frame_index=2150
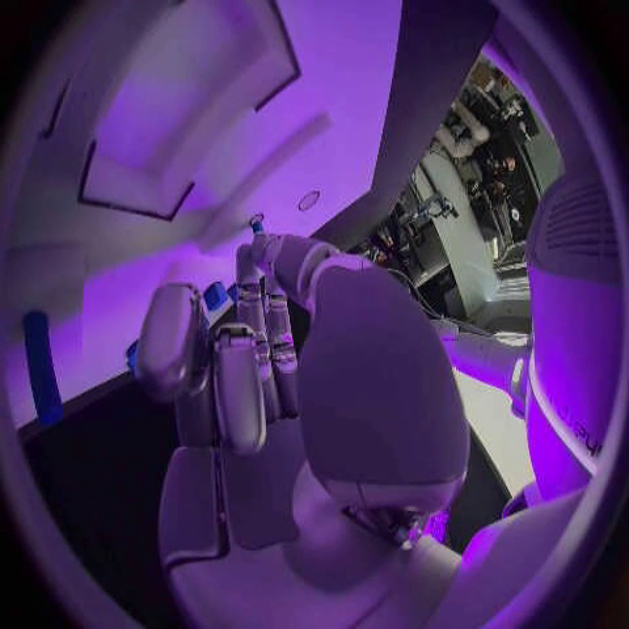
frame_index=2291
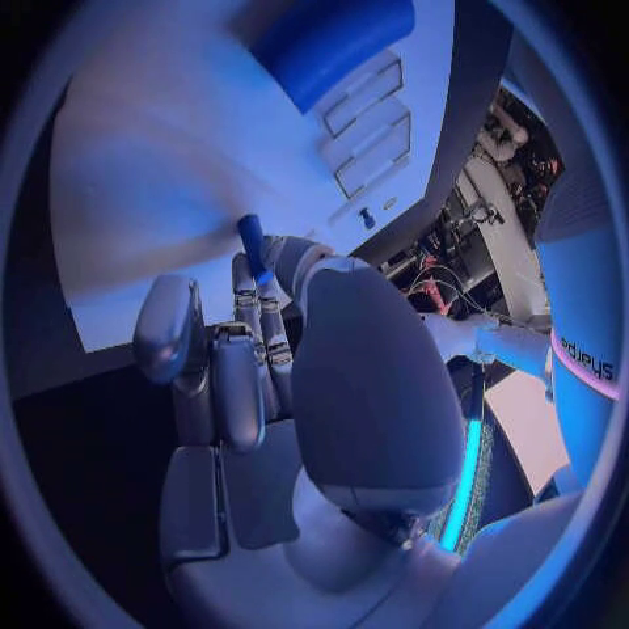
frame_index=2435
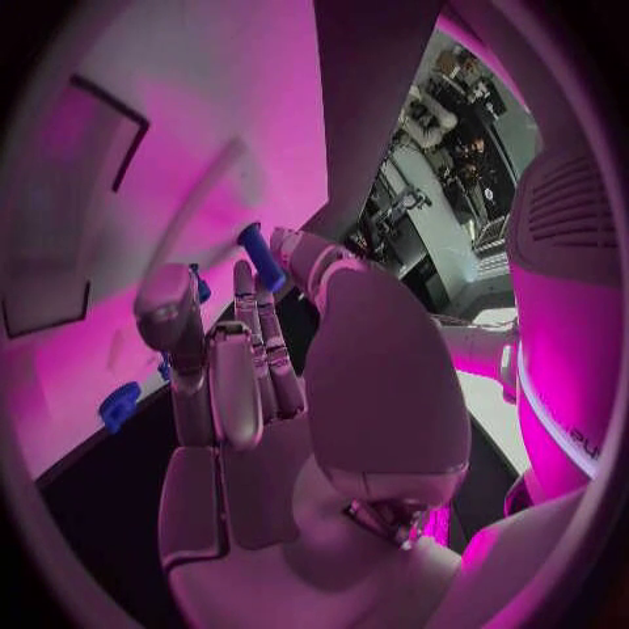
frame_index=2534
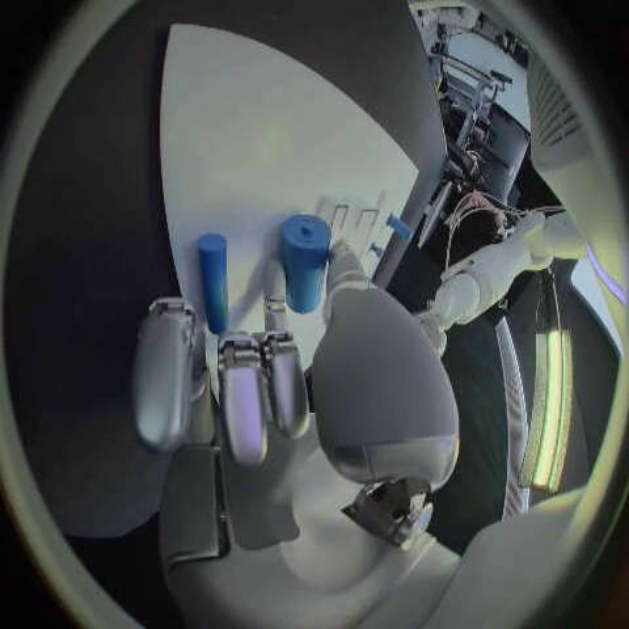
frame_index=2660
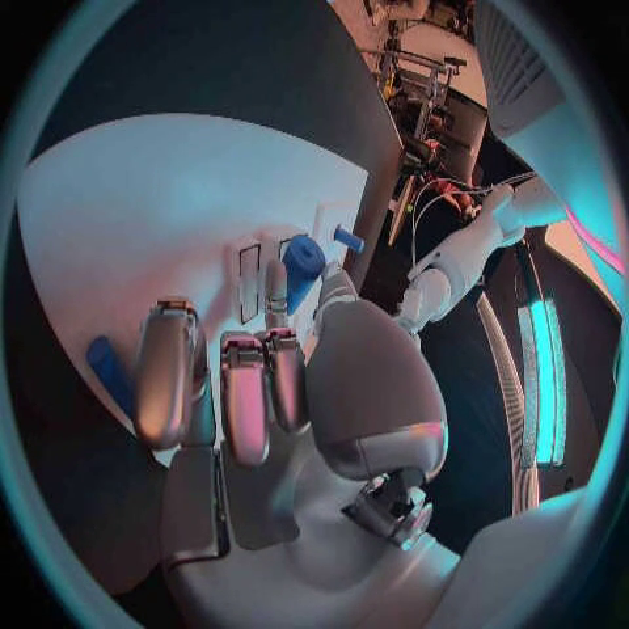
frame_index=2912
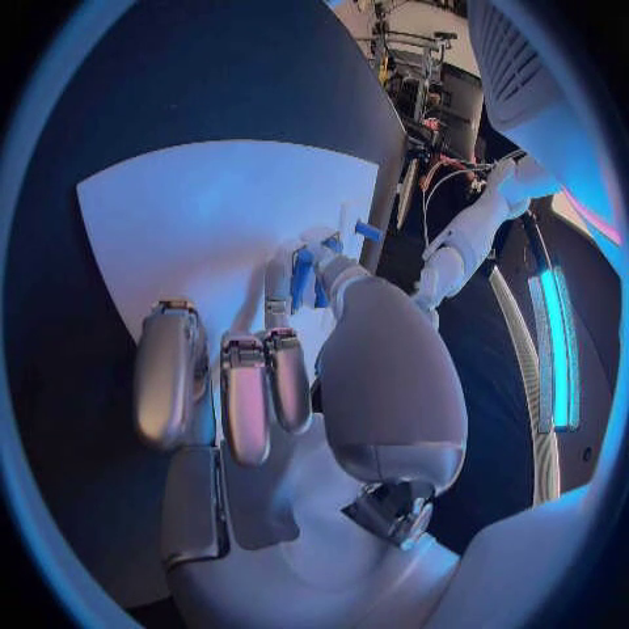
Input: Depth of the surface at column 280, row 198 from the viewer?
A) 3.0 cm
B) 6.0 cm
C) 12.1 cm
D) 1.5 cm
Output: C
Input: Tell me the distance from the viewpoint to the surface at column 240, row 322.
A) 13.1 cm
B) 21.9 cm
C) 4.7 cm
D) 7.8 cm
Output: A
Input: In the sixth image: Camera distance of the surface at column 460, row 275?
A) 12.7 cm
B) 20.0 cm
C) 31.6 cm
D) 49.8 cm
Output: C
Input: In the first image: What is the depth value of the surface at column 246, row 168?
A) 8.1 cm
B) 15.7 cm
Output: A
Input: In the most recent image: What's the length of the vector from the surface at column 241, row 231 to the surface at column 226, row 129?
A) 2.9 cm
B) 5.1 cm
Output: B
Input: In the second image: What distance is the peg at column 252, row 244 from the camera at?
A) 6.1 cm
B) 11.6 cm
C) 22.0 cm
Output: B
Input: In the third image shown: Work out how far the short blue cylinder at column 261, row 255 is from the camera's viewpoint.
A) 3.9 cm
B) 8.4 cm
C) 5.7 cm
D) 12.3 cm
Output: D
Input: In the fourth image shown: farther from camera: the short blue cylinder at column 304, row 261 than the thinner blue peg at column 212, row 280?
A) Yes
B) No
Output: A
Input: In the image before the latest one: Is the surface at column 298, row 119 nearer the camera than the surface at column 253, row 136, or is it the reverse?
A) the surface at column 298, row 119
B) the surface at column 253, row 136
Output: B
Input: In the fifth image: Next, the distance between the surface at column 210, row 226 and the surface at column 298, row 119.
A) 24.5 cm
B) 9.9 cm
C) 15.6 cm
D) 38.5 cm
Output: B
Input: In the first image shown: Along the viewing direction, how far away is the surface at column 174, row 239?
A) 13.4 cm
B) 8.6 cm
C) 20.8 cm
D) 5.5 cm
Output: B
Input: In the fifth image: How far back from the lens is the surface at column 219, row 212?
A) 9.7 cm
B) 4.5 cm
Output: A
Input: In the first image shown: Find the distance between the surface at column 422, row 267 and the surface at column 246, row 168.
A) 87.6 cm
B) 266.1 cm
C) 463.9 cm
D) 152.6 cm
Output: D
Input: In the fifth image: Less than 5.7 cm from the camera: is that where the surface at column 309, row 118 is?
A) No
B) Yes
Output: A
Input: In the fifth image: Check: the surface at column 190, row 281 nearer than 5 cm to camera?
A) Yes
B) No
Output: B
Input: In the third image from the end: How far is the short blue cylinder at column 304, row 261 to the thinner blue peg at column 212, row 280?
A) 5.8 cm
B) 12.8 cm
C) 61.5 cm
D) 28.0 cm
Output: A
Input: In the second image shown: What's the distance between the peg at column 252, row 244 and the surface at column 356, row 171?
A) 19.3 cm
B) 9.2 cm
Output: B
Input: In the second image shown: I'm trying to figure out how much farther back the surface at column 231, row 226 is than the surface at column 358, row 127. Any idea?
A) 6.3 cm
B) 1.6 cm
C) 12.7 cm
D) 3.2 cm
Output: D
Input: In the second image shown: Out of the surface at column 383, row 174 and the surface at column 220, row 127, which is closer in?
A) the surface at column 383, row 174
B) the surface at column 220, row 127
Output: B
